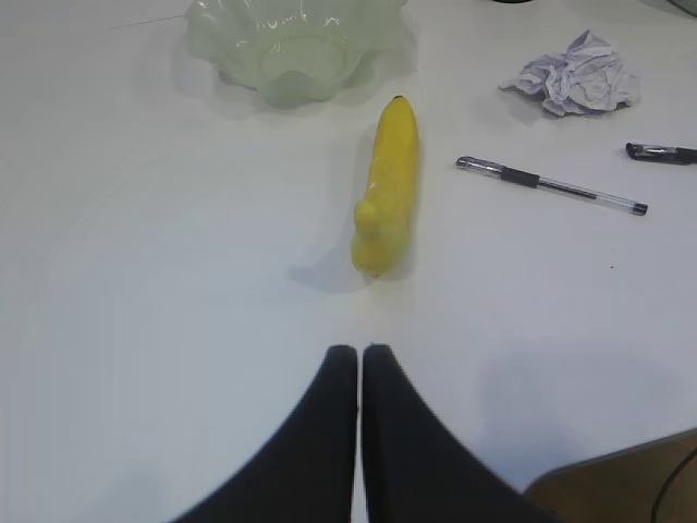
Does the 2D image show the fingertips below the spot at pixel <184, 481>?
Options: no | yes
no

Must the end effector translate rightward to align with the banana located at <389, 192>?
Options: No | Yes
Yes

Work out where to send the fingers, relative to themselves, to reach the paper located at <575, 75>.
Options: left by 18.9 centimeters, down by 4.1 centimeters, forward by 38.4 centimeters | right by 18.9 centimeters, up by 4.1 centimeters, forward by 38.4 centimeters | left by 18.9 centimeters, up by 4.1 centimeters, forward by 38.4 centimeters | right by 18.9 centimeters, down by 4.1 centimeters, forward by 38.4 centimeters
right by 18.9 centimeters, up by 4.1 centimeters, forward by 38.4 centimeters

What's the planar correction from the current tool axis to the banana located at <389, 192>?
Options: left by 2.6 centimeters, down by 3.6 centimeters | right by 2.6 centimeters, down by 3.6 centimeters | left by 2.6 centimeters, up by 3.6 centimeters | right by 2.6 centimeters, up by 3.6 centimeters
right by 2.6 centimeters, down by 3.6 centimeters

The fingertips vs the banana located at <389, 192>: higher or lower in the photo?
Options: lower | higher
lower

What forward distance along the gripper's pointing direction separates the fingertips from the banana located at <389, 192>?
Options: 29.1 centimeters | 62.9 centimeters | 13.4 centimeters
29.1 centimeters

